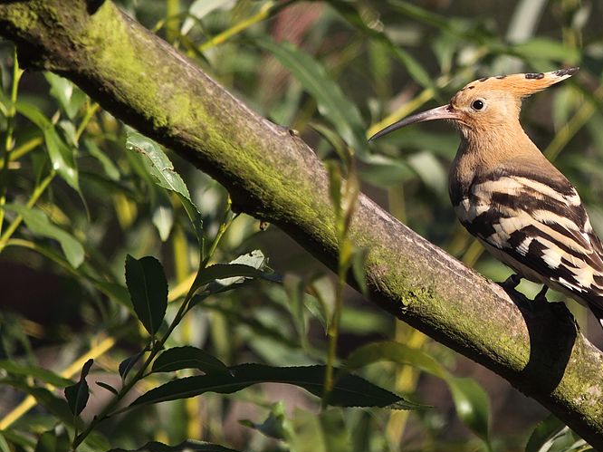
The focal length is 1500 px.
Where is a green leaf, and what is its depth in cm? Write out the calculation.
Location: (276, 374)
Endpoints: (140, 396), (412, 404)
Span in pixels = √((412 - 140)² + (404 - 396)²) = 272 px
True span ≈ 12.3 cm
Depth = focal length · true span / span in pixels = 1500 · 12.3 / 272 = 67.8 cm
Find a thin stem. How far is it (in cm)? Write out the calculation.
Location: (156, 344)
Endpoints: (76, 447), (234, 217)
Span in pixels = √((234 - 76)² + (447 - 217)²) = 279 px
True span ≈ 12.2 cm
Depth = focal length · true span / span in pixels = 1500 · 12.2 / 279 = 65.6 cm
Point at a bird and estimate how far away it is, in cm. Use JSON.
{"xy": [535, 211], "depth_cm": 93.6}
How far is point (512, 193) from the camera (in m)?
0.955
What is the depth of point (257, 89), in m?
1.200
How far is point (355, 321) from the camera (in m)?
1.187
